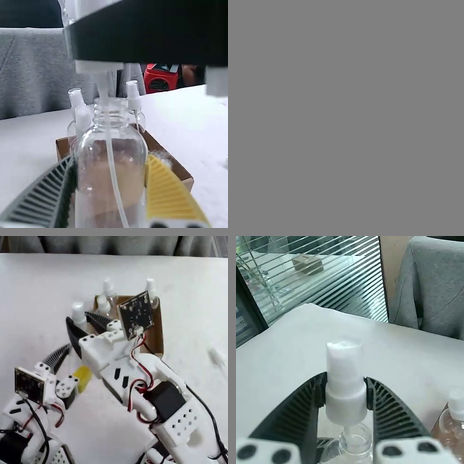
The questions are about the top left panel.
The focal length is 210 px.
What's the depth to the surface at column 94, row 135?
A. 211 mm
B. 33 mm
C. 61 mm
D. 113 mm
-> D
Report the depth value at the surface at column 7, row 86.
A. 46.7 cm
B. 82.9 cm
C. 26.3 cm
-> A
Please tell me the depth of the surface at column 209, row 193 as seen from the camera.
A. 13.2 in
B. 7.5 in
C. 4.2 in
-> A
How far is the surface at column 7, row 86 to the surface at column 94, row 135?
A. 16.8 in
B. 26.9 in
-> A
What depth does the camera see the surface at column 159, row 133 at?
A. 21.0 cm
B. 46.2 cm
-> B
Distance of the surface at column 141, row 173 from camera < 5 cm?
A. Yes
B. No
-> B
